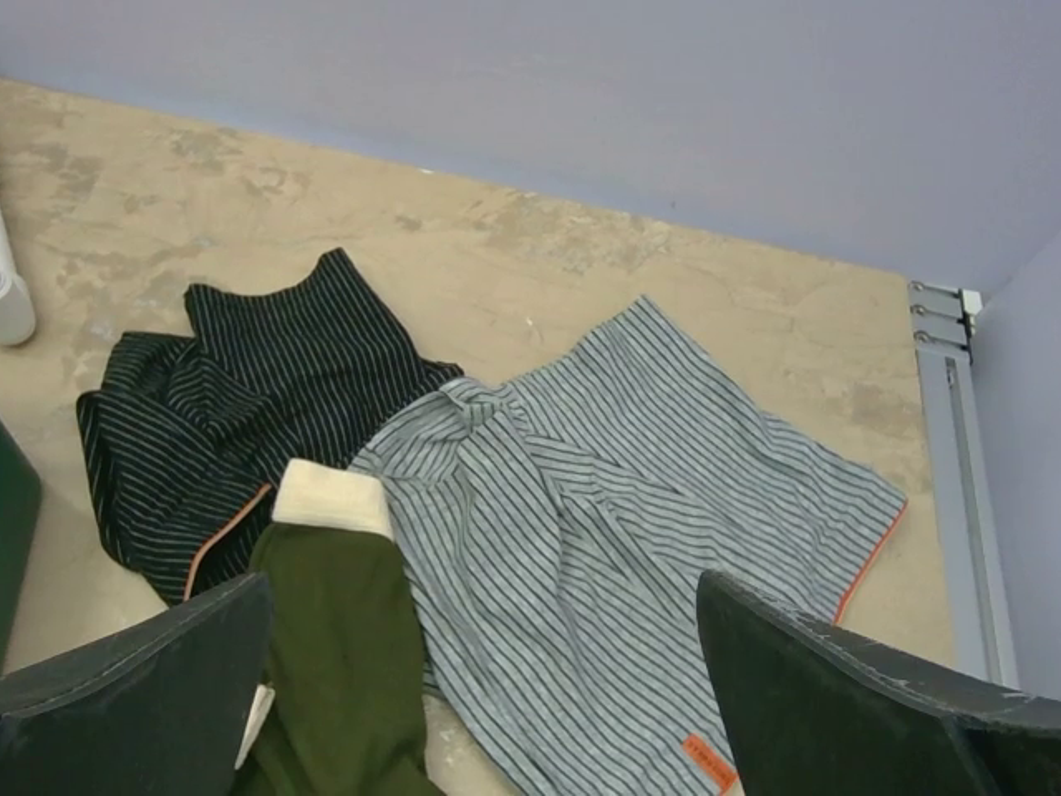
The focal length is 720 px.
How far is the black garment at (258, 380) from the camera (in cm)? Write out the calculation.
True size ≈ 21.8 cm
Edge pixels: (96, 512), (370, 291)
Size in pixels = √((370 - 96)² + (512 - 291)²) = 352 px
Distance from the camera = focal length · true size / size in pixels = 720 · 21.8 / 352 = 44.6 cm
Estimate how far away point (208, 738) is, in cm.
10.9
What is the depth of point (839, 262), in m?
0.59
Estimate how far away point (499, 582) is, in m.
0.41
